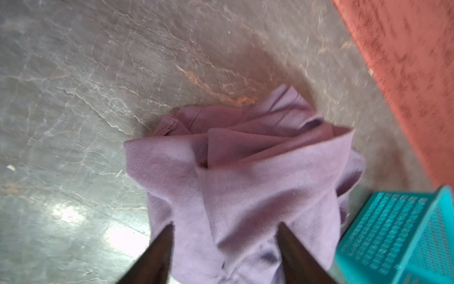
**Which vertical adjustment, up or down in the camera picture, aims the jaws straight at the teal perforated basket @ (396, 246)?**
Down

**What direction, left or right, puts the gripper in line with the teal perforated basket @ (396, 246)?**
Right

**Tell me whether the jaws would still fall short of the teal perforated basket @ (396, 246) once pushed 6 centimeters along their axis. True or false?**
True

